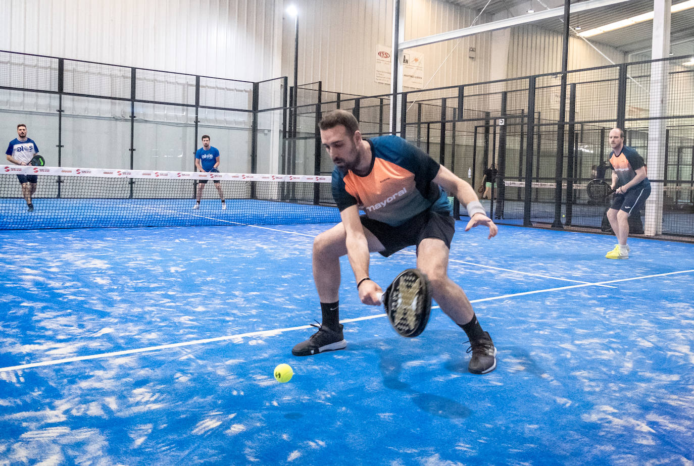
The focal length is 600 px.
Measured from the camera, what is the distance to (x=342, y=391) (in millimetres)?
2723

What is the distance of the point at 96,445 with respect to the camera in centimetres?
212

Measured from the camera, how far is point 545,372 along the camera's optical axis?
306 cm

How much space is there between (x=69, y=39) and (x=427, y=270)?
17.5 m

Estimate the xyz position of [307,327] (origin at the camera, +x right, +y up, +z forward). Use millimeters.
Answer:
(-253, -607, 3826)

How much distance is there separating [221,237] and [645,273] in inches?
220

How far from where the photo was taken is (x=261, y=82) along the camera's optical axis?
19719 millimetres

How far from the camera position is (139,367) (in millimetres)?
2977

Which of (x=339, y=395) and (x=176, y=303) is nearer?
(x=339, y=395)

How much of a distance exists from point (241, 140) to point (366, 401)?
1846 centimetres

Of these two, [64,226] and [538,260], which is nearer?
[538,260]

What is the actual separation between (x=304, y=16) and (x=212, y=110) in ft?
16.3

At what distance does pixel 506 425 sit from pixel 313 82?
19889 mm

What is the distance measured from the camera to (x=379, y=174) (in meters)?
3.07

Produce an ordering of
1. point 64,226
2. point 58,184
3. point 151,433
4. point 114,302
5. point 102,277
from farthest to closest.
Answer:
1. point 58,184
2. point 64,226
3. point 102,277
4. point 114,302
5. point 151,433

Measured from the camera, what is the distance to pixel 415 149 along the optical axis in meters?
3.12

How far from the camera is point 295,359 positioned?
320 cm

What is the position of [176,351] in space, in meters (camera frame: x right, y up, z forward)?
(-0.93, -0.65, 3.26)

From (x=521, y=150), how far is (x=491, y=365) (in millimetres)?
13255

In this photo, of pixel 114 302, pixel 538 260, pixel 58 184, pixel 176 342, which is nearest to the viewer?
pixel 176 342

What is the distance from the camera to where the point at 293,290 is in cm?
500

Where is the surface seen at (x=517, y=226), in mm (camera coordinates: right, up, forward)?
(3608, 128, 12633)
